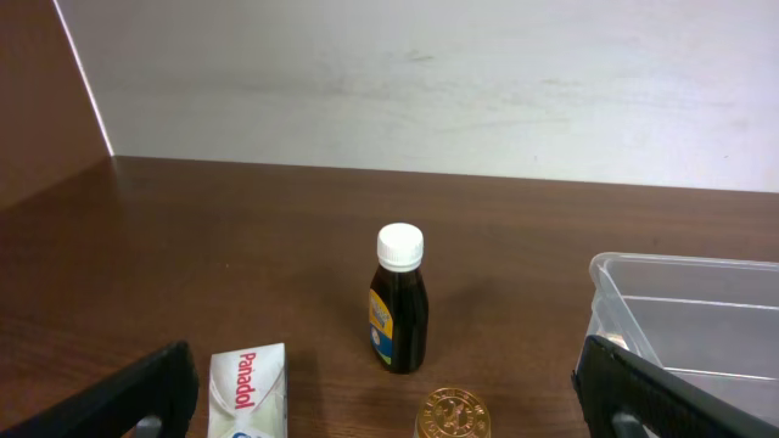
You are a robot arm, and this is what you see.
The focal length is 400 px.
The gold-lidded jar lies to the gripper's right.
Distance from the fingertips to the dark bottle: 16.8 cm.
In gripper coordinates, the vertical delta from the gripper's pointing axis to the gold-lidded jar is 11.5 cm down.
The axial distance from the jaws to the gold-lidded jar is 7.3 cm.
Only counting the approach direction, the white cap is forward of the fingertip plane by 15.0 cm.
